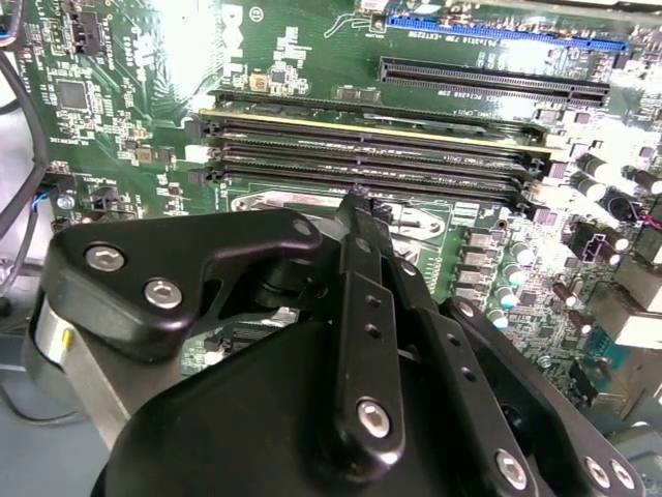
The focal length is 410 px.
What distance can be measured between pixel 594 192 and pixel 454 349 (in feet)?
0.444

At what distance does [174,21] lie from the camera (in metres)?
0.162

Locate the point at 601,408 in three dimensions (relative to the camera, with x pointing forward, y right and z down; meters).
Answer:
(0.218, 0.146, 0.087)

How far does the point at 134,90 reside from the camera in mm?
175

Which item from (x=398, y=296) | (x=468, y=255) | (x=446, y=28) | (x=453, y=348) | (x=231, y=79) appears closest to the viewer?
(x=453, y=348)

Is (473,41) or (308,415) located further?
(473,41)

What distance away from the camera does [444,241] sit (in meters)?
0.203

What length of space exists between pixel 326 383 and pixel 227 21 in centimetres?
15.0

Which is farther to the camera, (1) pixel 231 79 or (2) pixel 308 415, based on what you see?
(1) pixel 231 79

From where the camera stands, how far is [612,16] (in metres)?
0.095

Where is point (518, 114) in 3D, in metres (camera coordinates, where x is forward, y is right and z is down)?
(0.173, 0.080, -0.056)

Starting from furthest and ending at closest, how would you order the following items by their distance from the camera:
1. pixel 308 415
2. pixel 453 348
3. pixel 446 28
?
pixel 446 28
pixel 453 348
pixel 308 415

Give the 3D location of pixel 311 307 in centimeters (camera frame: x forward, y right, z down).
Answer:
(10.9, -0.5, 1.6)

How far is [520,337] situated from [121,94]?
0.235 metres

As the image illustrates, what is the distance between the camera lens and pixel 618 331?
0.190 m

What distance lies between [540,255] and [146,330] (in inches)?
7.60

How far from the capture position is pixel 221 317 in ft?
0.321

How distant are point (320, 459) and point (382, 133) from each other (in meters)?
0.114

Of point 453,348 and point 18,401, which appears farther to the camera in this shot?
point 18,401

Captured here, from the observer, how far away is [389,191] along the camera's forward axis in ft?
0.612

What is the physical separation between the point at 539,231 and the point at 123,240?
0.607 ft

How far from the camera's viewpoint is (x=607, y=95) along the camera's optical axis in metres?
0.158

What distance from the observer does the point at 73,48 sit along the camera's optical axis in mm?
166
